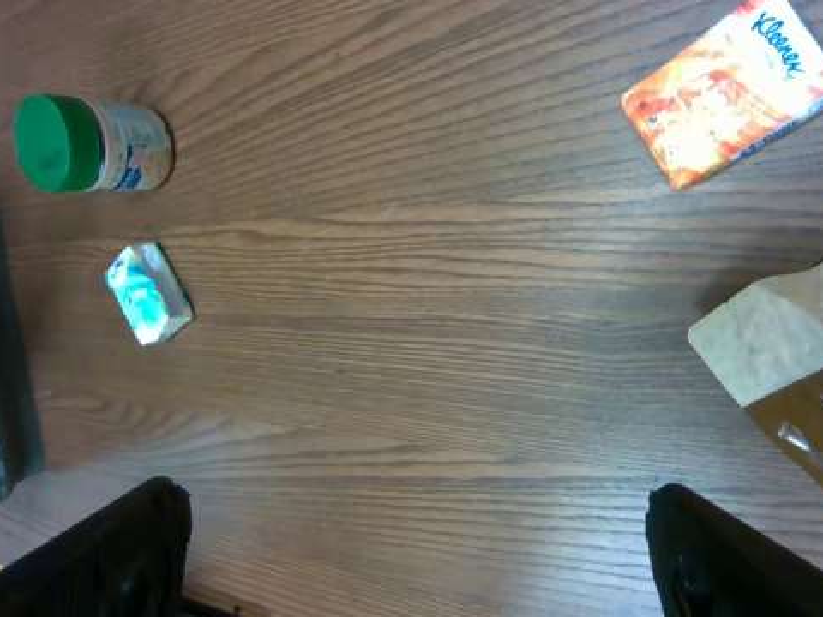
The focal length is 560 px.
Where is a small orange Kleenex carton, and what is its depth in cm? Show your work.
Position in the image: (750, 83)
Endpoints: (696, 39), (764, 144)
Size in pixels = sqrt((764 - 696)**2 + (144 - 39)**2) = 125 px
Physical size ~ 5.5 cm
Distance = focal length * physical size / size in pixels = 560 * 5.5 / 125 = 24.6 cm
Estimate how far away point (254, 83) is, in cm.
39.3
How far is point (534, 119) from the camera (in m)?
0.309
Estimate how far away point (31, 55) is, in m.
0.505
